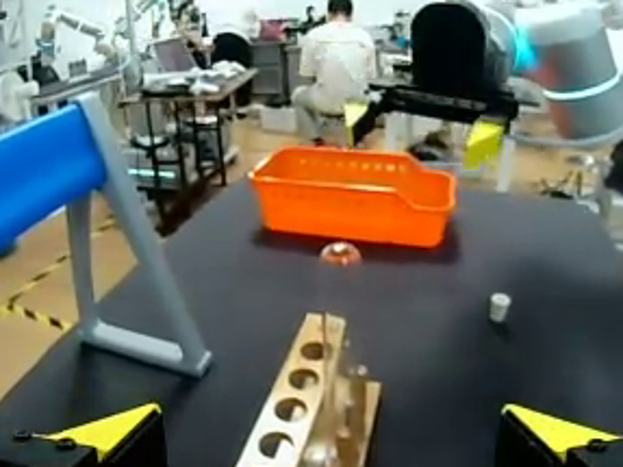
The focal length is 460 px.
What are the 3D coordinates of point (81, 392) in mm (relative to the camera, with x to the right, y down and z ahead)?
(-235, 159, 407)

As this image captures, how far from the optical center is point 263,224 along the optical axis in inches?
28.19

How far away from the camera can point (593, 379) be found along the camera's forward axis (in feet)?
1.286

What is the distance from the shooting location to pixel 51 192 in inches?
11.70

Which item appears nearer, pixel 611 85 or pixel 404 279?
pixel 611 85

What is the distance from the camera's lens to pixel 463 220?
0.716 metres

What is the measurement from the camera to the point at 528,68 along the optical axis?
0.454 meters

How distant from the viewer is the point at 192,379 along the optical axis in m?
0.429

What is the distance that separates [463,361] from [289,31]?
15.588 feet

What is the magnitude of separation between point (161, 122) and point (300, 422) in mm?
2921

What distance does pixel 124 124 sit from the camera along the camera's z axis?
170.86 inches

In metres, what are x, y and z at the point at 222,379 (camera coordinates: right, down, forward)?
(-0.087, 0.141, 0.429)

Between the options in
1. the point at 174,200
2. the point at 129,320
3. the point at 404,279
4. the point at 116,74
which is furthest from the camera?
the point at 116,74

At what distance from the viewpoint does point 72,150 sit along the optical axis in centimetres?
32.0

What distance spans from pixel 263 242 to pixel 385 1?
4.913 m

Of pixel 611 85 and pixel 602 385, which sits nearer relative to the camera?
pixel 602 385

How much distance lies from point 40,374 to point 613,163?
243.3 cm

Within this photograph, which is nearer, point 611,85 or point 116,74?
point 611,85

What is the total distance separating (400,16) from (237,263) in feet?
12.998

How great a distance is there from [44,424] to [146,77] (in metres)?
1.948

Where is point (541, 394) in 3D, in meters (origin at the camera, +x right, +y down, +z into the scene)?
(0.221, 0.155, 0.386)

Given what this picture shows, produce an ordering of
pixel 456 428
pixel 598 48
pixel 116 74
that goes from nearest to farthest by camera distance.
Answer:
pixel 456 428, pixel 598 48, pixel 116 74

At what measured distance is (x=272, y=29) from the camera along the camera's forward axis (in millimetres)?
4871
